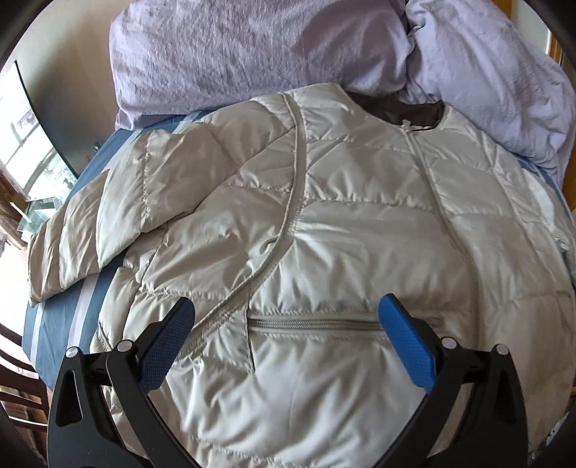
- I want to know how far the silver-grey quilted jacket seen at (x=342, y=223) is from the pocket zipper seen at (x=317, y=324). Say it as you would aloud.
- Seventy-six millimetres.
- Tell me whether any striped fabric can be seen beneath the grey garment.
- Yes, blue and white striped fabric
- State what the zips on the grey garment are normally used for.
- Opening and closing it or its pockets
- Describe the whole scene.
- A shiny grey quilted jacket is spread out on a surface with blue and white striped fabric, its sleeves reaching out to the sides. A puffy grey-lilac fabric, like bedding, is bunched up behind it. Two dark gripper fingers with blue inner faces reach in from the bottom edge.
